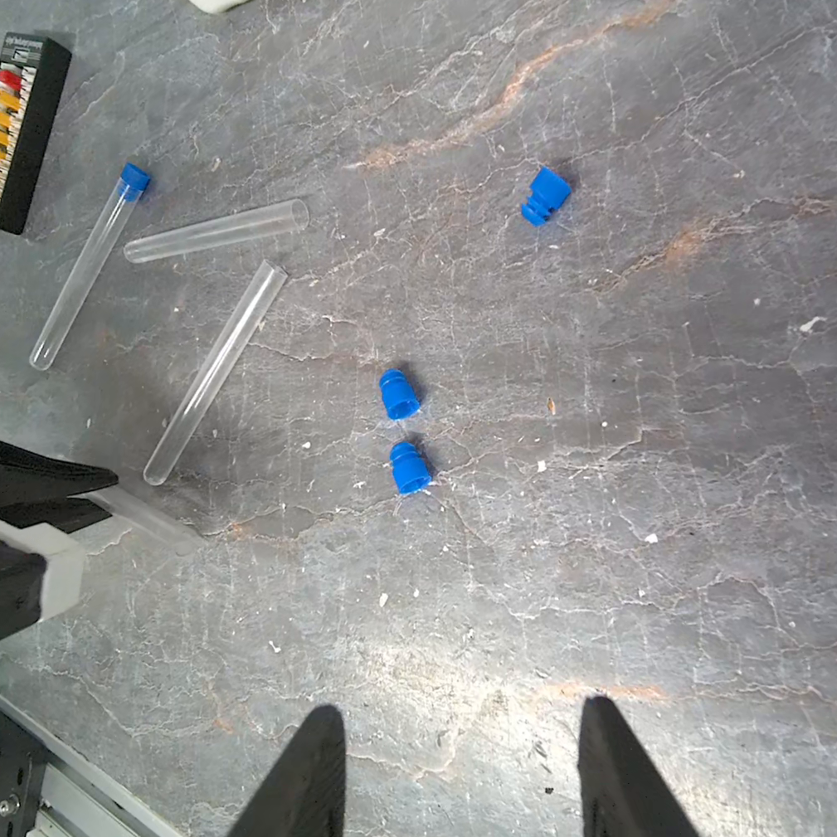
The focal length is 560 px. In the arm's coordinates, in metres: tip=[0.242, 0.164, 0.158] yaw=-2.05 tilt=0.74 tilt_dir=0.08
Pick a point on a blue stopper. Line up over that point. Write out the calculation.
Blue stopper: at (133, 177)
Spot straight below the gripper: (615, 617)
Error right in the picture ≈ -0.307 m
Error up in the picture ≈ 0.248 m
Picture right, in the arm's axes = (cos(yaw), sin(yaw)) = (cos(-2.05), sin(-2.05)) = (-0.461, -0.887)
Picture up, in the arm's axes = (-sin(yaw), cos(yaw)) = (0.887, -0.461)
Move = error right × picture right + error up × picture up = -0.307 × (-0.461, -0.887) + 0.248 × (0.887, -0.461) = (0.362, 0.158) m
Goal = tip + move = (0.242, 0.164) + (0.362, 0.158) = (0.604, 0.322) m
Distance to move = √(0.362² + 0.158²) = 0.395 m
Already lined up (within 0.02 m)? 0.395 ≥ 0.02, so no
